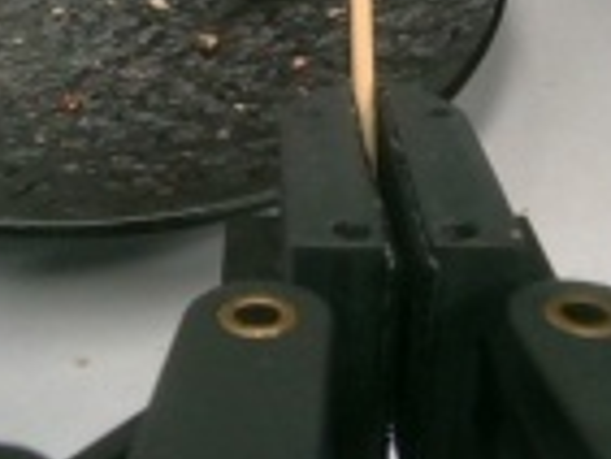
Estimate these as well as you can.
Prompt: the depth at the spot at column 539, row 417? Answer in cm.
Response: around 6.8 cm

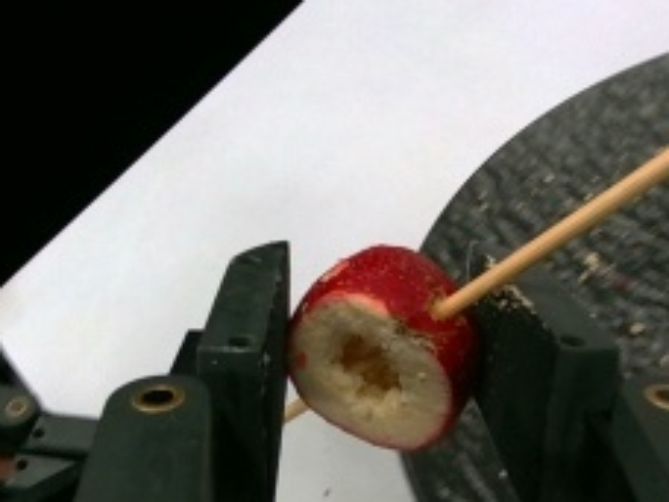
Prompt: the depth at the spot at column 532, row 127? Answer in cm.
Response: around 23.6 cm

